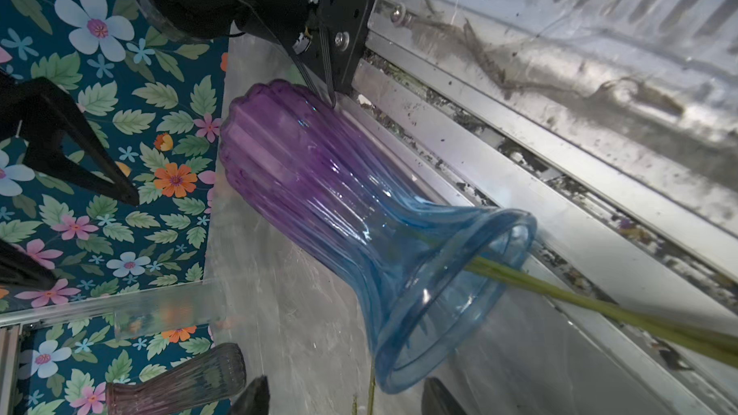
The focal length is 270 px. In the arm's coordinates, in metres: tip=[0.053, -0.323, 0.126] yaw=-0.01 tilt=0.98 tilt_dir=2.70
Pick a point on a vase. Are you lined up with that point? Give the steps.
Vase: pixel (307, 169)
Spot straight below the gripper: (498, 315)
Error right in the picture ≈ -0.102 m
Error up in the picture ≈ 0.085 m
Picture right, in the arm's axes = (cos(yaw), sin(yaw)) = (cos(-0.01), sin(-0.01)) = (1.000, -0.010)
Picture up, in the arm's axes = (-sin(yaw), cos(yaw)) = (0.010, 1.000)
Move = error right * picture right + error up * picture up = -0.102 * (1.000, -0.010) + 0.085 * (0.010, 1.000) = (-0.101, 0.086) m
New position = tip + move = (0.053, -0.323) + (-0.101, 0.086) = (-0.048, -0.237) m
Length of the move = sqrt((-0.101)^2 + 0.086^2) = 0.133 m
Lined up (within 0.02 m)? 0.133 >= 0.02, so no
